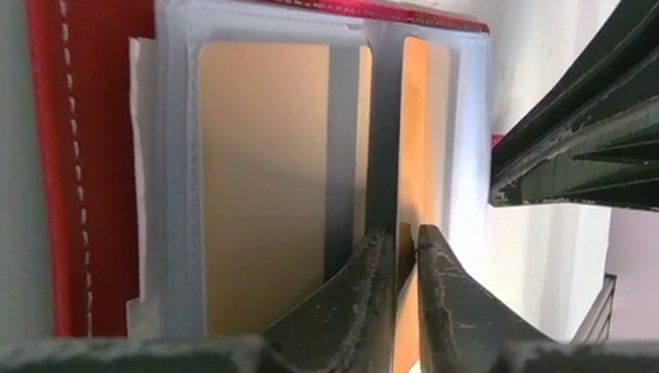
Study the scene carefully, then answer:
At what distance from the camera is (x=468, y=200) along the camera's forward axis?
0.186 metres

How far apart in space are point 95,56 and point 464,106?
119mm

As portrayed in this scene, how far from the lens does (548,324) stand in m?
0.369

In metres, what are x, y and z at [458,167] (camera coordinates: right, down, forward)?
(0.040, -0.006, 0.177)

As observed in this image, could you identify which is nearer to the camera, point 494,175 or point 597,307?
point 494,175

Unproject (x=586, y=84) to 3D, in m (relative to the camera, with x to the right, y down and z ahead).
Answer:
(0.084, -0.033, 0.181)

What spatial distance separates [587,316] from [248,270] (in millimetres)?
488

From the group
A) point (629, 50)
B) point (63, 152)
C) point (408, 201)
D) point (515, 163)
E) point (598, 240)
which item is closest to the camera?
point (63, 152)

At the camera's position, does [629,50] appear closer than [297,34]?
No

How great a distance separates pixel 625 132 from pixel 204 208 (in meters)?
0.143

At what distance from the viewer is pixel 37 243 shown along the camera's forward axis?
0.281ft

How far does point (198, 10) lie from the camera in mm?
87

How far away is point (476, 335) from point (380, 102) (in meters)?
0.069

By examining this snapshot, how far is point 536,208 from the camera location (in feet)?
1.005

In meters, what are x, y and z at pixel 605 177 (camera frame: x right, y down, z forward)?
(0.097, -0.003, 0.194)

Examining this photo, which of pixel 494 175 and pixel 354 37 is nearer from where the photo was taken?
pixel 354 37

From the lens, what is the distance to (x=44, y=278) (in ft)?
0.285

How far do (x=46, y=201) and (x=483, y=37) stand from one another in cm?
14.1

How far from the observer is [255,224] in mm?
103

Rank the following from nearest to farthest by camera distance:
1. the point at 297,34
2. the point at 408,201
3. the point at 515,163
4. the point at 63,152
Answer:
the point at 63,152, the point at 297,34, the point at 408,201, the point at 515,163

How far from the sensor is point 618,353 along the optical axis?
0.105ft

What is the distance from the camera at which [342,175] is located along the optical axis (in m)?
0.124
